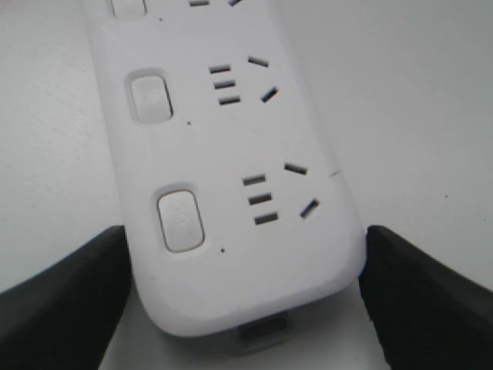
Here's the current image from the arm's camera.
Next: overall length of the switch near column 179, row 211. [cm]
about 1.5 cm
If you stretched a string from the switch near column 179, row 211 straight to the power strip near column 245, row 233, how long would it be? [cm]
about 1.8 cm
